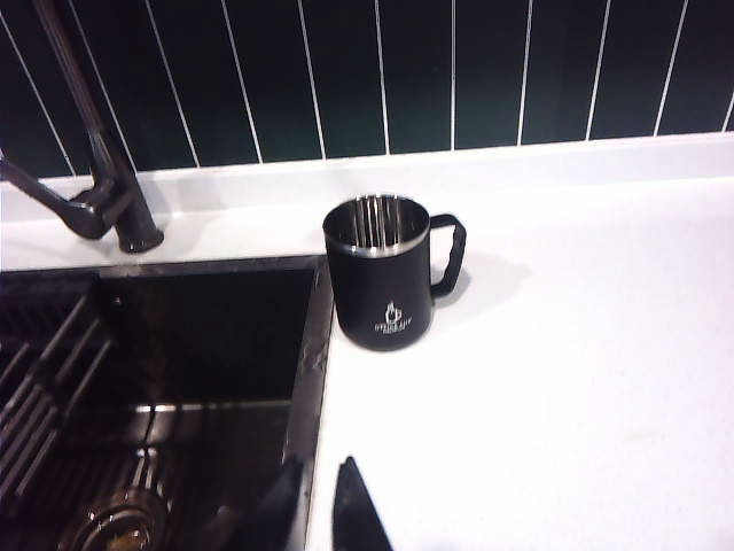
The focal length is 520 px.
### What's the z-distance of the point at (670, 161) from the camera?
Roughly 60.9 cm.

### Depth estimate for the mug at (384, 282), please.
About 39.3 cm.

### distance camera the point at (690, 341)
Depth: 42.5 cm.

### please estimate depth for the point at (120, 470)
60.8 cm or so.

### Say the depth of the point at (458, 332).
Close to 45.6 cm.

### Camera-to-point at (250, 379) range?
Approximately 64.3 cm.

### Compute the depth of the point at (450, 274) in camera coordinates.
45.8 cm, roughly.

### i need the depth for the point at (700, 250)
Its depth is about 51.8 cm.

